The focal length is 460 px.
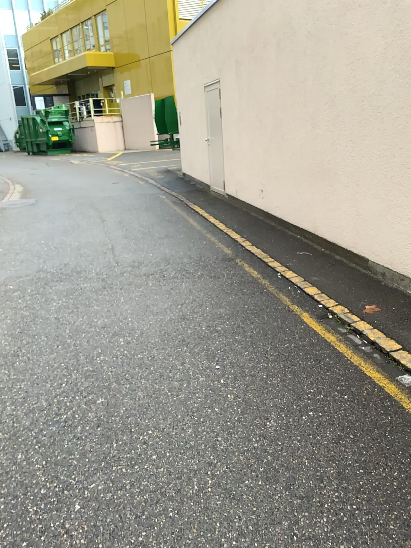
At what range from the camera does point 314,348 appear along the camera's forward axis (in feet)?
10.7

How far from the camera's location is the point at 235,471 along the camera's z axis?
84.6 inches

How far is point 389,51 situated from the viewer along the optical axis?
12.4ft

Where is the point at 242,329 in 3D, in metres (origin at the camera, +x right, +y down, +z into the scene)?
(0.29, 0.48, 3.60)

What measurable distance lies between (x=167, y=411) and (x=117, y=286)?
213cm

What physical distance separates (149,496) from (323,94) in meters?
4.34

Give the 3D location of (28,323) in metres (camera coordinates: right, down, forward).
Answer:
(-1.46, 0.46, 3.80)

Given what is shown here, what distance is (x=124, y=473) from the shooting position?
215 centimetres

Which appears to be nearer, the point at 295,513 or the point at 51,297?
the point at 295,513

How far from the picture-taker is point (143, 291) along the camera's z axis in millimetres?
4406

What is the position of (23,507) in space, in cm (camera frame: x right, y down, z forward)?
(-79, 104, 200)

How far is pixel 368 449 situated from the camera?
89.4 inches

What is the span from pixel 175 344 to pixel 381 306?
1.74 m

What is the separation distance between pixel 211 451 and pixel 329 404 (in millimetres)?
780

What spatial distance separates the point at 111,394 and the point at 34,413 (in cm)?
44

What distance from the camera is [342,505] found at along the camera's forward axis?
1949 millimetres

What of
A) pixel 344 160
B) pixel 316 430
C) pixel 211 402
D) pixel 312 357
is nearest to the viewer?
pixel 316 430

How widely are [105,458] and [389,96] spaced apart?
11.5ft

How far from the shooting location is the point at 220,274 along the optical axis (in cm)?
478

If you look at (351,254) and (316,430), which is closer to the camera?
(316,430)

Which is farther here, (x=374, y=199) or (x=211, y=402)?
(x=374, y=199)

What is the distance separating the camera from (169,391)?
9.18 ft

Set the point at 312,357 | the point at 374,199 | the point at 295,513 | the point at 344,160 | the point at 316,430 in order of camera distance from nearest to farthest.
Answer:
the point at 295,513, the point at 316,430, the point at 312,357, the point at 374,199, the point at 344,160
